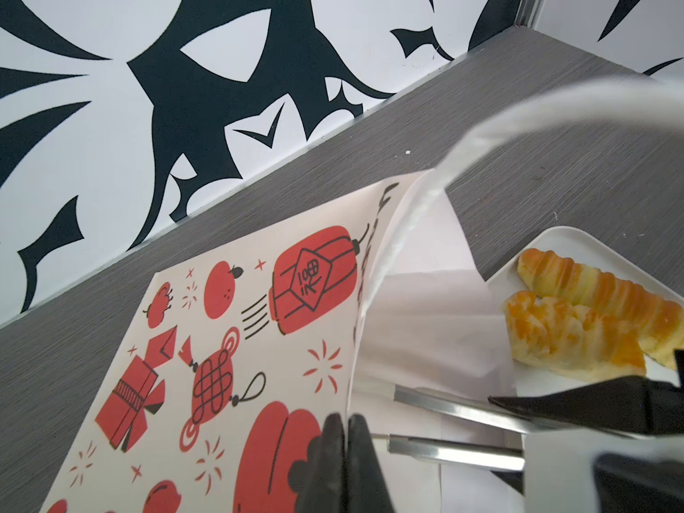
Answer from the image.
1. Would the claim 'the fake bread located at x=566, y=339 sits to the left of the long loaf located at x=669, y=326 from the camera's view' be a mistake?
no
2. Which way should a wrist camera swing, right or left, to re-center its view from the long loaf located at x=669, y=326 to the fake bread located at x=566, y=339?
left
